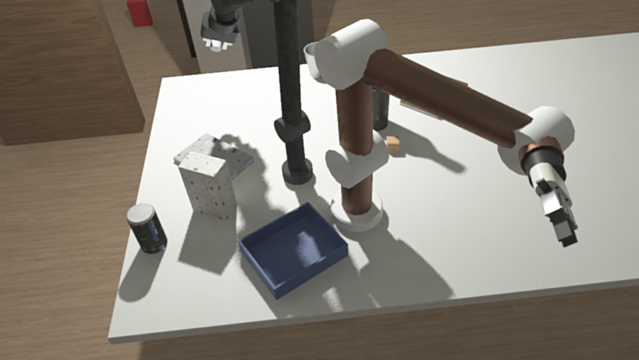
The difference in camera distance, the spot at 499,351 minus the box seen at 208,185, is 73 cm.
Relative to the camera, the cube seen at 393,144 sits at a depth of 143 cm.
The estimated depth of the can seen at 147,228 from the camera is 117 cm.
Measured from the camera, the farther of the tray seen at 293,249 and the spot at 514,158 is the tray seen at 293,249.
The spot at 356,151 is at a depth of 110 cm.
The spot at 239,220 sits 130 cm from the camera.
The camera sees the spot at 125,86 at a depth of 276 cm.
Measured from the camera, the spot at 604,218 is 125 cm away.
